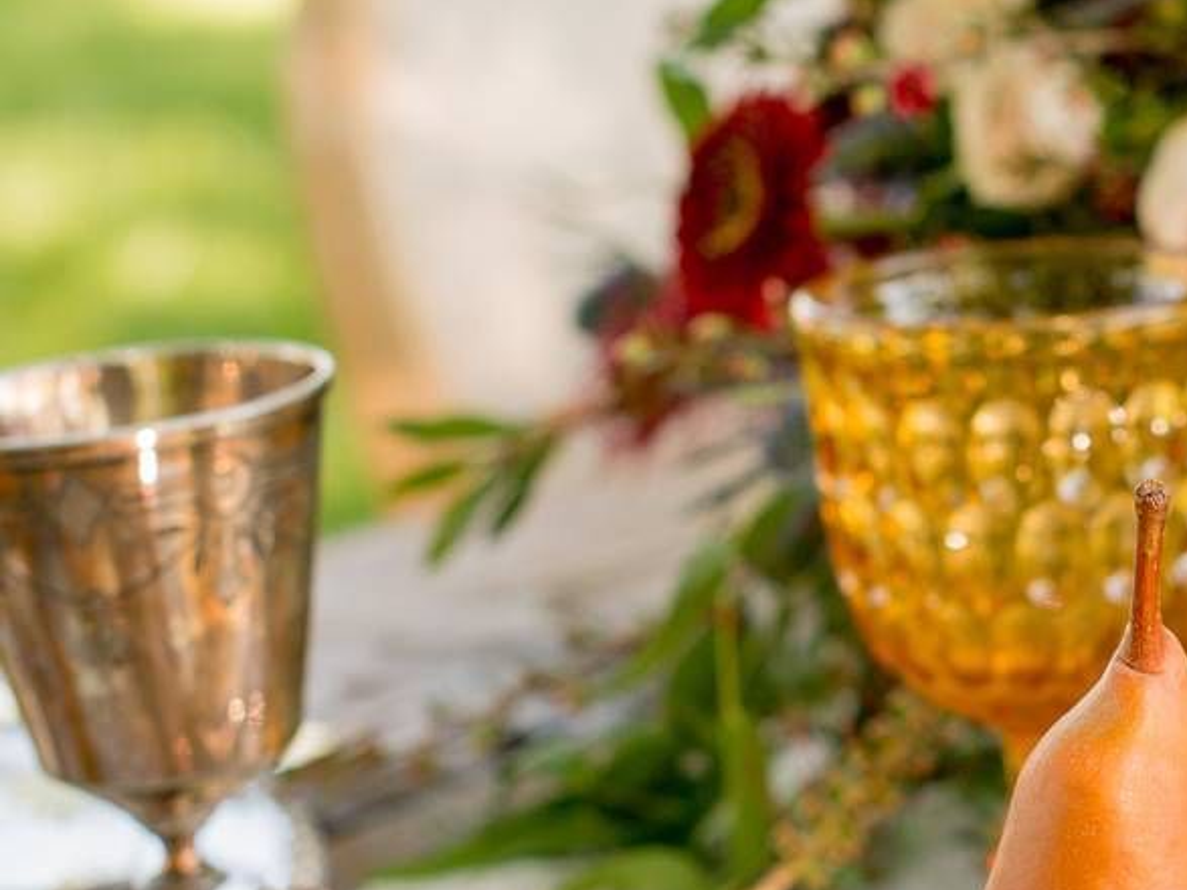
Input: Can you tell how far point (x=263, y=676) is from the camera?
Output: 97 centimeters
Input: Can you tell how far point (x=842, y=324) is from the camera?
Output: 102 centimeters
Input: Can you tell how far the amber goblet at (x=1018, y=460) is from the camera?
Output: 102 centimeters
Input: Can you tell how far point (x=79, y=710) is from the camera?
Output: 95 centimeters
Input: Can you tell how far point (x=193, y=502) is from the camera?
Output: 94 centimeters
